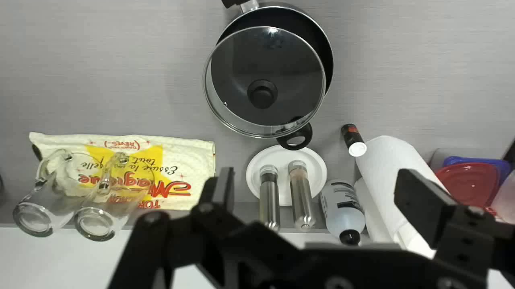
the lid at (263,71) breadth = 24 cm
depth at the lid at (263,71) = 57 cm
